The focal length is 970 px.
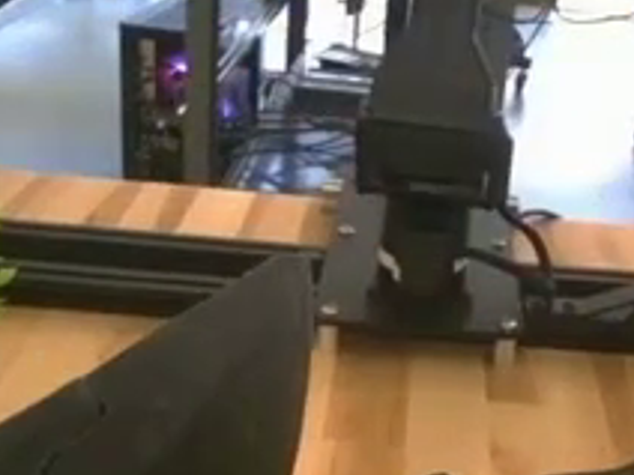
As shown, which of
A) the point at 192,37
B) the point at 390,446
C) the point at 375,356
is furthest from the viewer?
the point at 192,37

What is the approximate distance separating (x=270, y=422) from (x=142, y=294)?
1.825ft

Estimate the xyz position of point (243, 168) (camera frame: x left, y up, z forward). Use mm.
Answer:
(174, 176, 2464)

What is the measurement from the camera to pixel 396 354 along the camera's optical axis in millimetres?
603

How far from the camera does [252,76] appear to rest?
2.88 m

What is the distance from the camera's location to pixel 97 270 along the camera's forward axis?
660mm

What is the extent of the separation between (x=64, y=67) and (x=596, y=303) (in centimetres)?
317.7

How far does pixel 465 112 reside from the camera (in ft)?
1.77

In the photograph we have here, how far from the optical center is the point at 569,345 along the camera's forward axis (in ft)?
2.00

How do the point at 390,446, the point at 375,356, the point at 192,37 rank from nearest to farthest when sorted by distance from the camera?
1. the point at 390,446
2. the point at 375,356
3. the point at 192,37

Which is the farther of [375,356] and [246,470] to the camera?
[375,356]

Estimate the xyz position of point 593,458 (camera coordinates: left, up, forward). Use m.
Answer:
(-0.148, -0.118, 0.515)

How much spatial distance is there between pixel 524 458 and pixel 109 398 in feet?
1.54

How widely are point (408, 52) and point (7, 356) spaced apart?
28.7 cm

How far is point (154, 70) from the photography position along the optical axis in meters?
2.56

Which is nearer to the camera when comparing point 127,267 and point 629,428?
point 629,428

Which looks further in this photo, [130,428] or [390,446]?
[390,446]

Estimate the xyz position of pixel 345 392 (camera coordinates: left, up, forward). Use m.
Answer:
(-0.018, -0.087, 0.565)

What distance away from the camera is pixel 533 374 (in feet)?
1.91

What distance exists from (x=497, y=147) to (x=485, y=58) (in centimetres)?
5.2

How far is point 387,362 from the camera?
1.946ft

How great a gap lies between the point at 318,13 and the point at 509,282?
2.66 meters

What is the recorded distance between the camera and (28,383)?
22.46 inches
